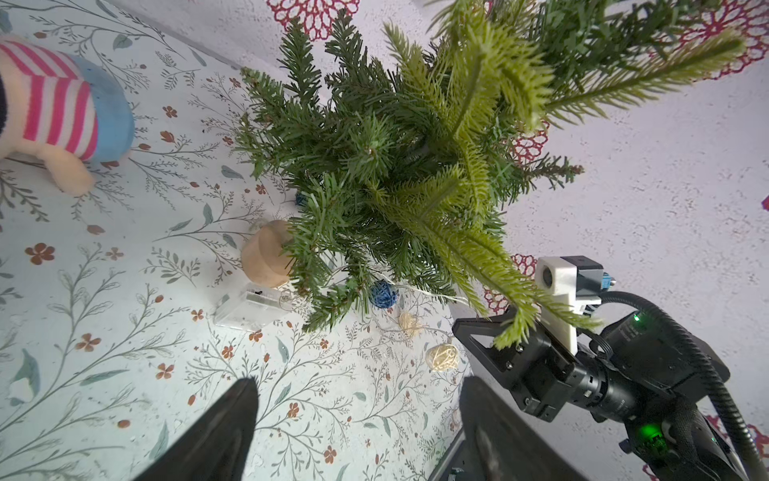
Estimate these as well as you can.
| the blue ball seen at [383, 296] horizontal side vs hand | right |
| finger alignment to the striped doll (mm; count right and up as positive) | [-244, 76] |
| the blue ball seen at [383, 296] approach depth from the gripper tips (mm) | 335 |
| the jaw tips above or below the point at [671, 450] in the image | above |
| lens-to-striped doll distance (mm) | 218 |
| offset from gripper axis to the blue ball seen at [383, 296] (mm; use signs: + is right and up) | [32, -226] |
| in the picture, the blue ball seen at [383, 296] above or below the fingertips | above |
